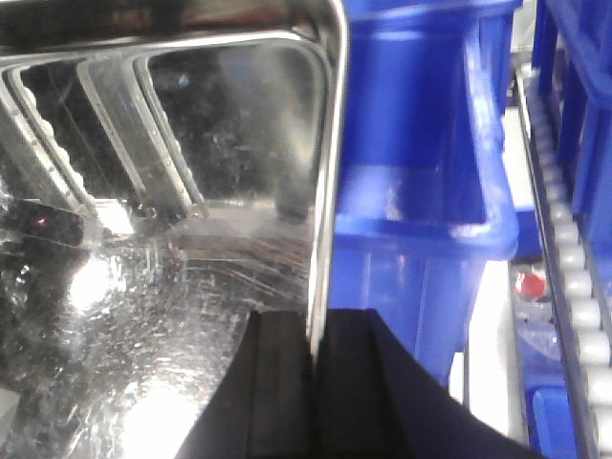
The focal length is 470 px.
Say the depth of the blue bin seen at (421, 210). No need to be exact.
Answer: about 59 centimetres
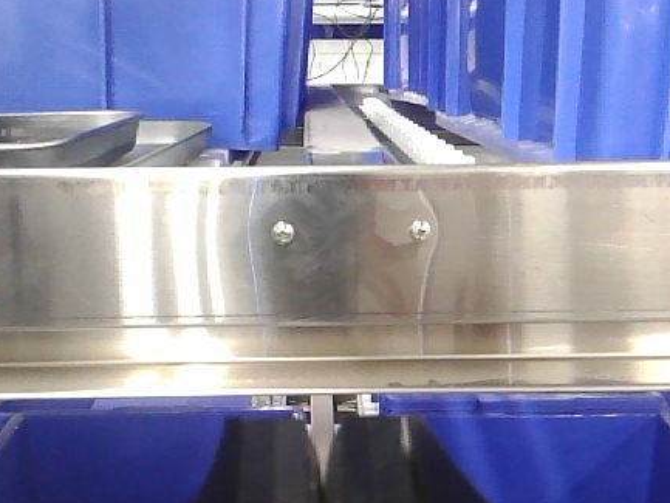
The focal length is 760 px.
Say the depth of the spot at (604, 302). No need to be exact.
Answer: about 30 centimetres
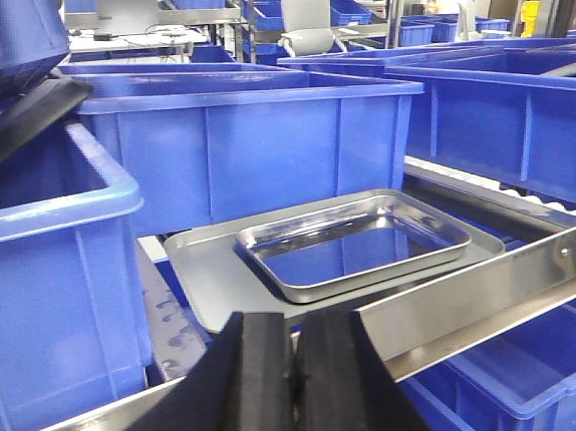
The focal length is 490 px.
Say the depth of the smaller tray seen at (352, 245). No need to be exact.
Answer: about 64 centimetres
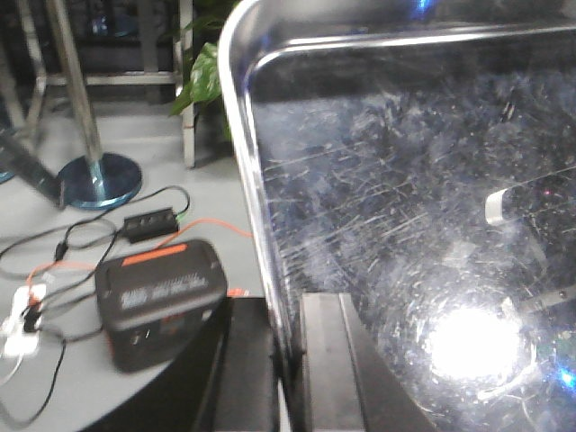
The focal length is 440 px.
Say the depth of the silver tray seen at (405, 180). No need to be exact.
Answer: about 18 centimetres
